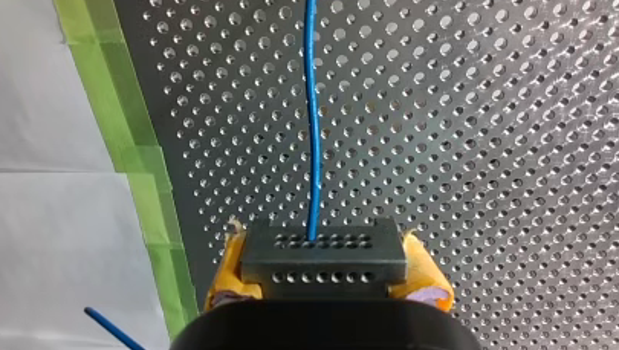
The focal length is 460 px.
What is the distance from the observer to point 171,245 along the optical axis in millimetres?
472

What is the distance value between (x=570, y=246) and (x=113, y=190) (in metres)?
0.437

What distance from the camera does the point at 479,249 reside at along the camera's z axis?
0.438 metres

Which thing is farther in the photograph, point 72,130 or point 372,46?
point 72,130

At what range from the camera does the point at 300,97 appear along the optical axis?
0.386m

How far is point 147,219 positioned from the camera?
0.461 meters

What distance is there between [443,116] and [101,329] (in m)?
0.465

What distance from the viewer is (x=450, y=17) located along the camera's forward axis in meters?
0.348

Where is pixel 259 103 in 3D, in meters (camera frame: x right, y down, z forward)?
(-0.043, -0.061, 0.393)

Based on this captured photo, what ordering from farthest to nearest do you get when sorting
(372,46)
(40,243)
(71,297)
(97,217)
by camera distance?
1. (71,297)
2. (40,243)
3. (97,217)
4. (372,46)

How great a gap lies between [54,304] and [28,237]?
0.102 m

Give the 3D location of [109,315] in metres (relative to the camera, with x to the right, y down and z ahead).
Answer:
(-0.235, 0.165, 0.540)

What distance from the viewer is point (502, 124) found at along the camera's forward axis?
0.377 meters

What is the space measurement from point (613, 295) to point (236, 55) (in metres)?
0.418

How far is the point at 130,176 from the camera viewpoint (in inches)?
17.33

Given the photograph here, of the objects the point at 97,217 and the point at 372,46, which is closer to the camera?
the point at 372,46

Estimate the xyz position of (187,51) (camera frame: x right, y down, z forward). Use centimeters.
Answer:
(-9.9, -10.0, 38.0)

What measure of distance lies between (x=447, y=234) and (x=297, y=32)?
0.745 feet

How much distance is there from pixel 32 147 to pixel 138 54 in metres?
0.150

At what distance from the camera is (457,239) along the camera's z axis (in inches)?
16.96

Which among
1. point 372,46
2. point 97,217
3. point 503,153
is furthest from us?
point 97,217

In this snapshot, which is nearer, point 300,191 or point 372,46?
point 372,46

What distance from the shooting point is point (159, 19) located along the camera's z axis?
1.217ft
